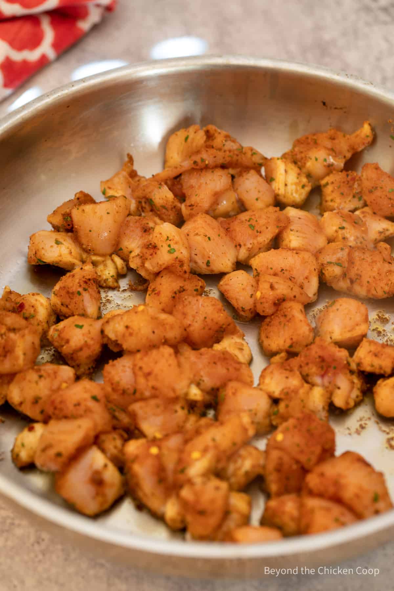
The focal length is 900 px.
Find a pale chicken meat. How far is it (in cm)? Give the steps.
Location: (254, 231)
Endpoints: (233, 243), (284, 214)
Size in the image = sqrt((284 - 233)^2 + (243 - 214)^2) = 59 px
Real size ≈ 3.3 cm
Distance = focal length * real size / size in the image = 900 * 3.3 / 59 = 50.3 cm
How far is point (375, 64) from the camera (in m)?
0.67
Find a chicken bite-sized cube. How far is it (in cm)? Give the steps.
Location: (142, 330)
Endpoints: (102, 332), (184, 327)
Size in the image = sqrt((184 - 102)^2 + (332 - 327)^2) = 82 px
Real size ≈ 4.1 cm
Distance = focal length * real size / size in the image = 900 * 4.1 / 82 = 45.0 cm
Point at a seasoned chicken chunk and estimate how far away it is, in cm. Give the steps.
Location: (90, 483)
Endpoints: (56, 490), (120, 475)
Size in the image = sqrt((120 - 56)^2 + (490 - 475)^2) = 66 px
Real size ≈ 3.0 cm
Distance = focal length * real size / size in the image = 900 * 3.0 / 66 = 40.9 cm
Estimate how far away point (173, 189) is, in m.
0.54
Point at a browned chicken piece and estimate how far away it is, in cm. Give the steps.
Location: (328, 150)
Endpoints: (289, 161), (373, 134)
Size in the image = sqrt((373 - 289)^2 + (161 - 134)^2) = 88 px
Real size ≈ 5.4 cm
Distance = focal length * real size / size in the image = 900 * 5.4 / 88 = 55.2 cm
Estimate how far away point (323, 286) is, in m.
0.51
